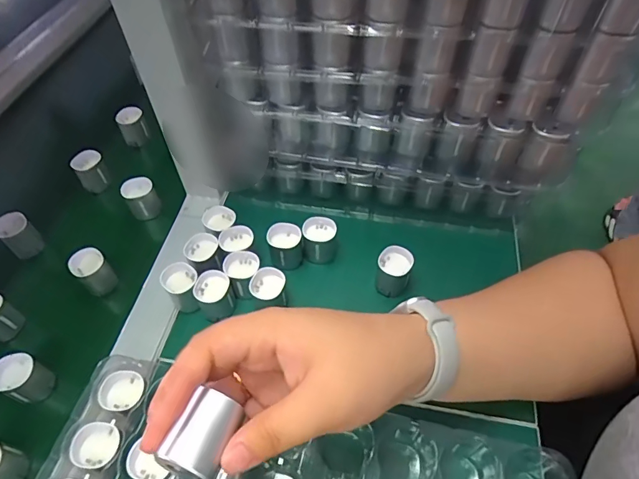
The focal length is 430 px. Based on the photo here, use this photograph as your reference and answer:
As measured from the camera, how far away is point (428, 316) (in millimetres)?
249

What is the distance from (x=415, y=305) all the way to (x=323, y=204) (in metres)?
0.21

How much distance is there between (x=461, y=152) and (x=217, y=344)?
0.865ft

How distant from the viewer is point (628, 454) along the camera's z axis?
0.719 ft

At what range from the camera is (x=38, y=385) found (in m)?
0.35

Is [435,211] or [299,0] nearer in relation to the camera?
[299,0]

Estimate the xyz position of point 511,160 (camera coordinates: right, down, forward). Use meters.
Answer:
(0.162, -0.067, 0.368)

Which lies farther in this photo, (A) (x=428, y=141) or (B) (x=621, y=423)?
(A) (x=428, y=141)

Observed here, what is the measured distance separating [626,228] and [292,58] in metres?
1.24

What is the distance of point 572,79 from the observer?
319mm

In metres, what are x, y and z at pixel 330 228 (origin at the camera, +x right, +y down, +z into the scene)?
(0.010, -0.010, 0.405)

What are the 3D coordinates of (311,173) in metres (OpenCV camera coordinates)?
(-0.008, -0.065, 0.428)

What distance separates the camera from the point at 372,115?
36.0 cm

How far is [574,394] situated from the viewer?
1.017ft

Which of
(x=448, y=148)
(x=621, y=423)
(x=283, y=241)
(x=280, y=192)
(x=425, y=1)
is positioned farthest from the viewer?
(x=280, y=192)

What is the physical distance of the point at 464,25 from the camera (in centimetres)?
30.5

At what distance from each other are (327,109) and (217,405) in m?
0.26

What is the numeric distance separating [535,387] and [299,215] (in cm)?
26.2

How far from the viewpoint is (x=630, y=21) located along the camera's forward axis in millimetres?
288

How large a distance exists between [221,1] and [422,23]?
145mm

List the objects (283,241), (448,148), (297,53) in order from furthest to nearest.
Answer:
(283,241)
(448,148)
(297,53)

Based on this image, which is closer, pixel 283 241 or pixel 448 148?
pixel 448 148

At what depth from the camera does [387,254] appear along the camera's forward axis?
1.247ft
